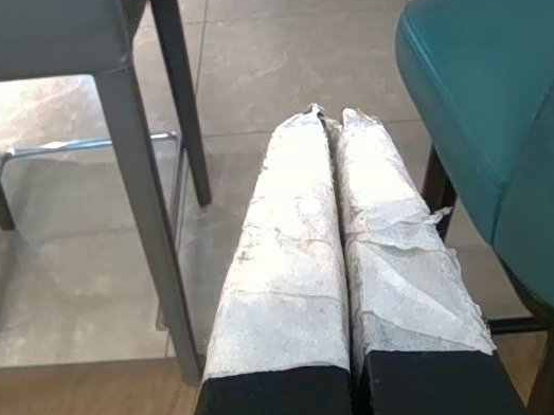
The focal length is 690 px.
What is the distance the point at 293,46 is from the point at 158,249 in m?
1.087

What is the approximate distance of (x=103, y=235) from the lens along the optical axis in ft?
4.258

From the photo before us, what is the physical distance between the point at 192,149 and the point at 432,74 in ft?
2.550

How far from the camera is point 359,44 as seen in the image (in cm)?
179.1

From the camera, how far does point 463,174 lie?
0.468 m

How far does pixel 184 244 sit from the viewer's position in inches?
50.04

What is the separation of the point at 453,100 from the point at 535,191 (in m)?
0.146

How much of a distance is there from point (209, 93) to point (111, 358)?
0.782 m

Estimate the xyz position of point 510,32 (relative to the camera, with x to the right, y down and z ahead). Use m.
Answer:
(0.182, -0.137, 0.534)

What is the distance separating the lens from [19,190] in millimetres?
1416

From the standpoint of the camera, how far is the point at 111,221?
1323 mm

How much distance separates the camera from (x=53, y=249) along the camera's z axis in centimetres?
127.6

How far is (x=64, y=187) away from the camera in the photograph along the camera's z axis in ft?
4.628

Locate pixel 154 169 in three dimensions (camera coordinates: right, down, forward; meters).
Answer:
(-0.143, -0.044, 0.799)

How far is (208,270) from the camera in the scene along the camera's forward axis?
1.216m

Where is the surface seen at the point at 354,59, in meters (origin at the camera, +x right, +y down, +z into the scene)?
(0.195, -0.374, 1.735)
